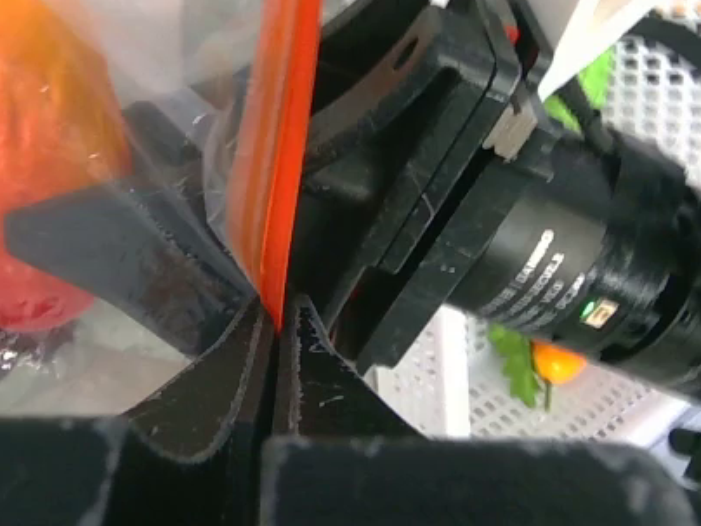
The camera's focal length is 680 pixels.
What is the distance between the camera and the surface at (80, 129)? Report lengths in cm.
17.4 cm.
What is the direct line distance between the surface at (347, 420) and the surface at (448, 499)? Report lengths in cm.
5.0 cm.
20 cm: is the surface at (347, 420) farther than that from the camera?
No.
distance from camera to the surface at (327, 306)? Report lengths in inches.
6.1 in.
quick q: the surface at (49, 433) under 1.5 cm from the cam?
No.
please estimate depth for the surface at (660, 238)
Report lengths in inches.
6.5 in.
